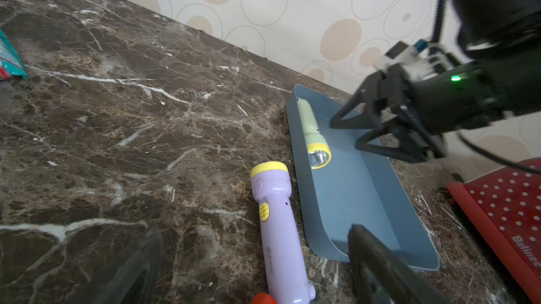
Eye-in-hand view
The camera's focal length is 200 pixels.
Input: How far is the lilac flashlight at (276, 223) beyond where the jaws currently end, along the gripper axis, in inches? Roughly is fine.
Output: Approx. 3 in.
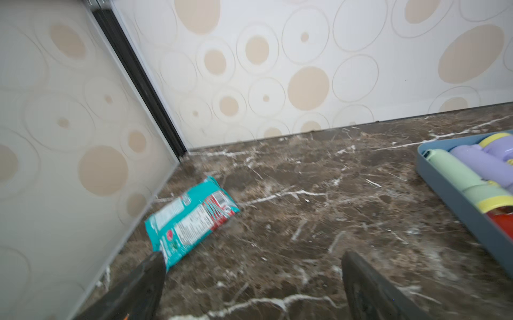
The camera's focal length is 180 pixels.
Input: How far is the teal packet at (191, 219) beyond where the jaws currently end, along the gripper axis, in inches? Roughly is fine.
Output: Approx. 7 in.
